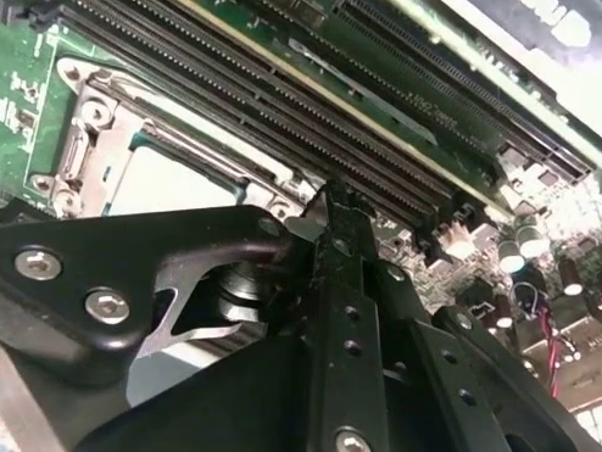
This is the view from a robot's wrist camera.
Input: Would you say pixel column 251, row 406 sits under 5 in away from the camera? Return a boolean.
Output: True
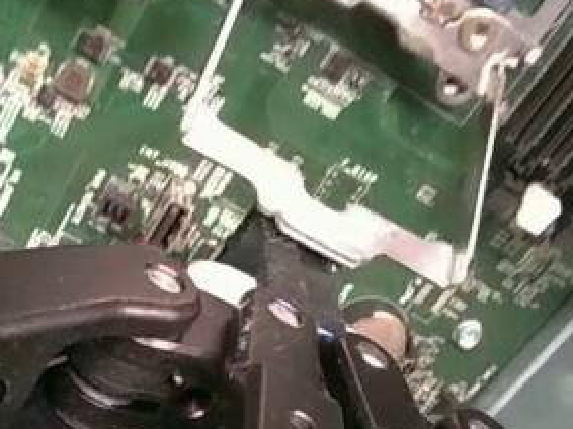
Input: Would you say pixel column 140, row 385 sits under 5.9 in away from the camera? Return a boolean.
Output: True
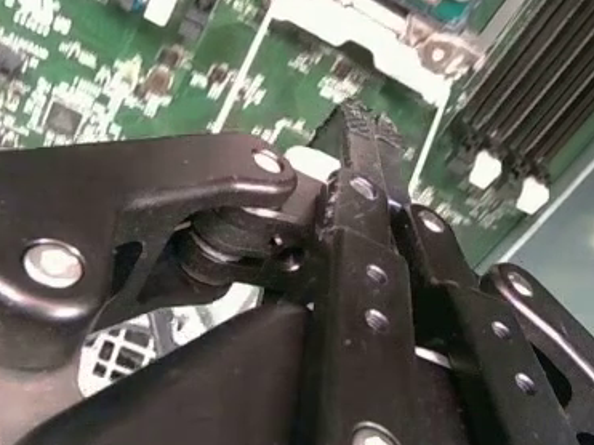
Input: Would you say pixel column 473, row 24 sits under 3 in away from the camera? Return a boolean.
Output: False
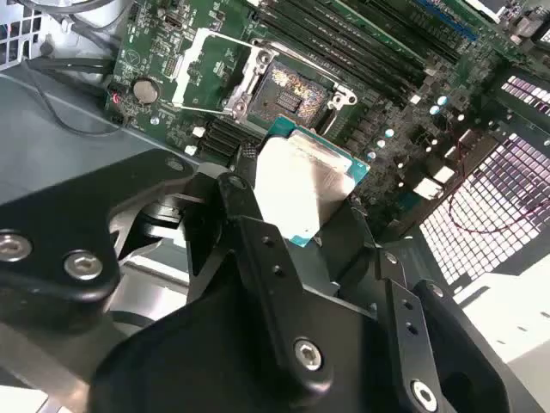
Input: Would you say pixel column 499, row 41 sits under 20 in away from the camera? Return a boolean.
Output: True
